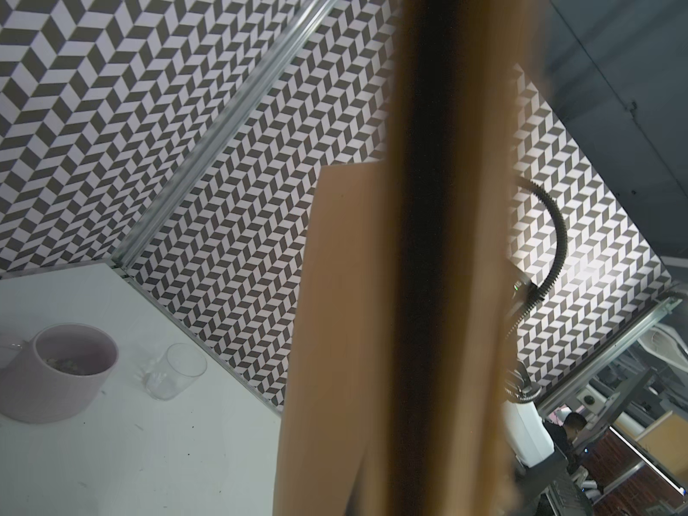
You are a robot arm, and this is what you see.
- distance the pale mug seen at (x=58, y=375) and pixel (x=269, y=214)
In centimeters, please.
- 43.0 cm.
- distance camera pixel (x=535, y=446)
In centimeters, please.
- 33.0 cm.
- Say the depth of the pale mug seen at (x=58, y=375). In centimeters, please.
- 39.0 cm.
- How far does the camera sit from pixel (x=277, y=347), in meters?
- 0.740 m.
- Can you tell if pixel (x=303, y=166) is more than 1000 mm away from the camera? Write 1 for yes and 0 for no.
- 0
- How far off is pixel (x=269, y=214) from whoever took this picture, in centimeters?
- 69.9 cm.
